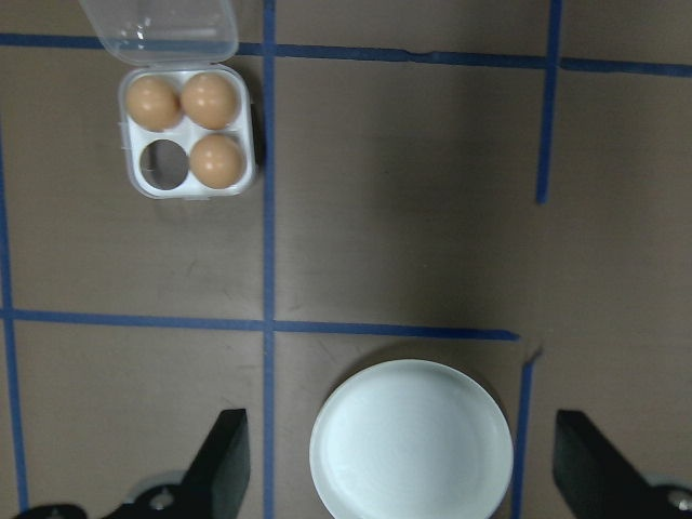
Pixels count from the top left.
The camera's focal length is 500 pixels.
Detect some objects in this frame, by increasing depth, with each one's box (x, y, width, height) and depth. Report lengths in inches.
1. brown egg: [182, 72, 57, 58]; 14.6 in
2. brown egg: [125, 75, 57, 57]; 14.6 in
3. brown egg: [190, 134, 55, 55]; 14.9 in
4. clear plastic egg carton: [119, 65, 136, 134]; 16.8 in
5. white plate: [309, 360, 205, 159]; 18.4 in

